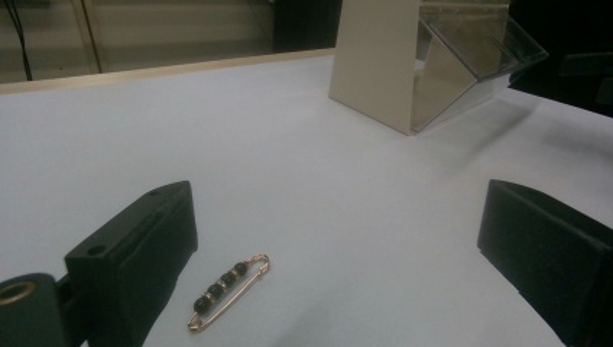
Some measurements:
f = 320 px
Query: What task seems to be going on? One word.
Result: Grasping
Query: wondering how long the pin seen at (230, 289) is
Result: I'd put the pin seen at (230, 289) at 55 mm.
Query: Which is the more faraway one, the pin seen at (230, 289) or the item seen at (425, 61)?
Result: The item seen at (425, 61), I'd say.
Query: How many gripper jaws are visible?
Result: Two jaws
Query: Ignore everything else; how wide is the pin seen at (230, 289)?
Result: Looks like 14 mm.
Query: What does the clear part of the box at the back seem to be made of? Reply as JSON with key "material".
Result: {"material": "plastic"}
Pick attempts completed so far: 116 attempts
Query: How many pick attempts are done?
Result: 116 attempts
